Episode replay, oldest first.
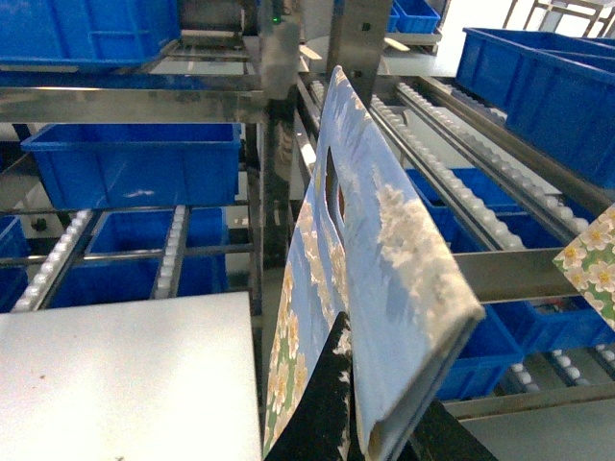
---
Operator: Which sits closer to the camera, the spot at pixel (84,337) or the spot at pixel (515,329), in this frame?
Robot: The spot at pixel (84,337)
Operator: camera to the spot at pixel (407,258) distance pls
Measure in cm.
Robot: 7.3 cm
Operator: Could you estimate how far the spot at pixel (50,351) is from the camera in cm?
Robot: 51.8 cm
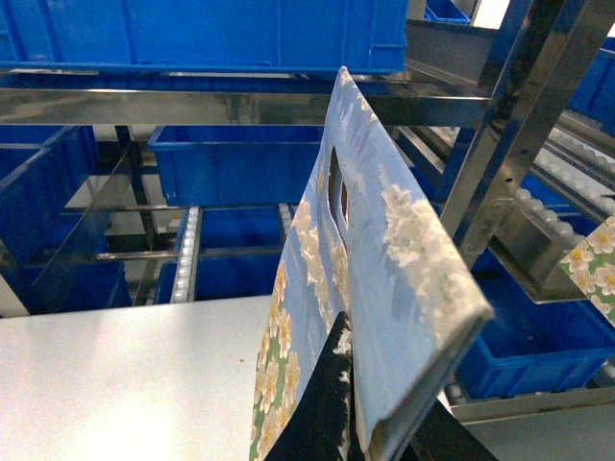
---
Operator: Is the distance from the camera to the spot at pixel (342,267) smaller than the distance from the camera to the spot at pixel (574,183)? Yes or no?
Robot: Yes
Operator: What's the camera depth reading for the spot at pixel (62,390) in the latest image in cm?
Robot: 49.2 cm
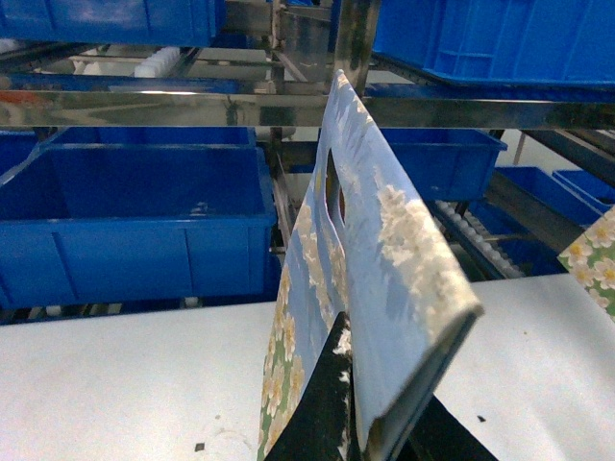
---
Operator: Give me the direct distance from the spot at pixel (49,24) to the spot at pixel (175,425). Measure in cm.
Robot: 60.1 cm
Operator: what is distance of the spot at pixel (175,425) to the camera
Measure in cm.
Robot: 48.1 cm
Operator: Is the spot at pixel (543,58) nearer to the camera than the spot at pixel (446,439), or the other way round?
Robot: The spot at pixel (446,439)
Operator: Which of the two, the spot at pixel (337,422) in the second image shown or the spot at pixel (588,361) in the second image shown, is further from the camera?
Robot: The spot at pixel (588,361) in the second image shown
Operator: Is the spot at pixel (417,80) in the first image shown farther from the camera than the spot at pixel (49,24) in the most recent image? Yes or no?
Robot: Yes
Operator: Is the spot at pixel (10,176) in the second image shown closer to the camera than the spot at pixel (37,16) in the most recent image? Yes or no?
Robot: No
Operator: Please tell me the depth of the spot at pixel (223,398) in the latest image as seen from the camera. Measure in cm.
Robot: 51.4 cm
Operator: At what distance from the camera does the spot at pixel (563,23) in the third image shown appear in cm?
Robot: 43.7 cm
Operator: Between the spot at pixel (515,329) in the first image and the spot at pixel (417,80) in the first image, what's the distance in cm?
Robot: 83.3 cm
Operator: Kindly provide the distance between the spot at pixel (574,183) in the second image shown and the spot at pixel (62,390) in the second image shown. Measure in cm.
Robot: 91.1 cm
